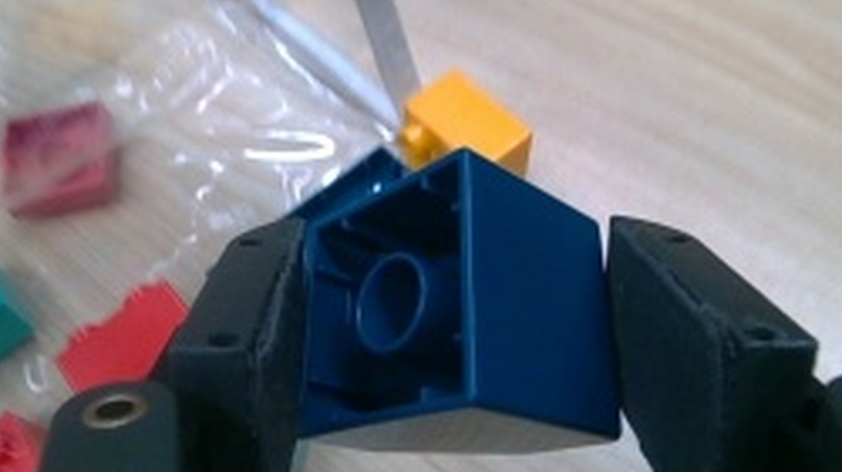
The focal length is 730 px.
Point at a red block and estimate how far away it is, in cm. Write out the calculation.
Position in the image: (112, 348)
Edges: (71, 382), (183, 301)
Apparent size = √((183 − 71)² + (382 − 301)²) = 138 px
Actual size ≈ 3.1 cm
Distance = focal length × actual size / apparent size = 730 × 3.1 / 138 = 16.4 cm
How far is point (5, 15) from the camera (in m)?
0.278
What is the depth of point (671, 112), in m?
0.232
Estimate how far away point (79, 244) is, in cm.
22.2
